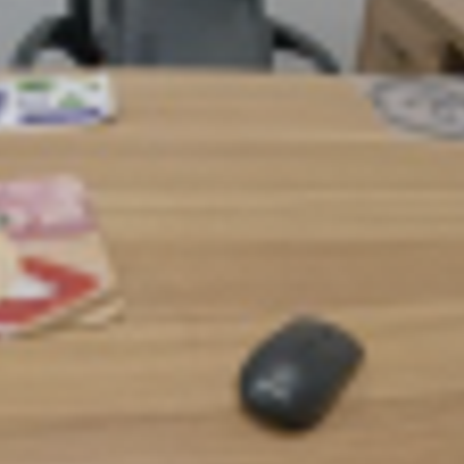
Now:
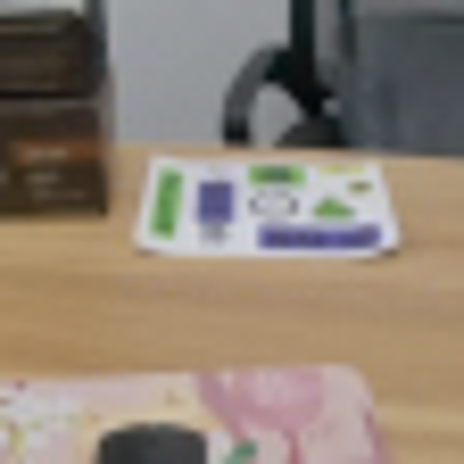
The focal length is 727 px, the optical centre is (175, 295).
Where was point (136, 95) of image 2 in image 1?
out of view
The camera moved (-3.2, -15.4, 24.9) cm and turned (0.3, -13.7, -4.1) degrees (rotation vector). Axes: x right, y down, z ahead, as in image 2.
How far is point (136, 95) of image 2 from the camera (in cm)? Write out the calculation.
Match in image 1: out of view, so can't triangulate
Depth: about 179.4 cm
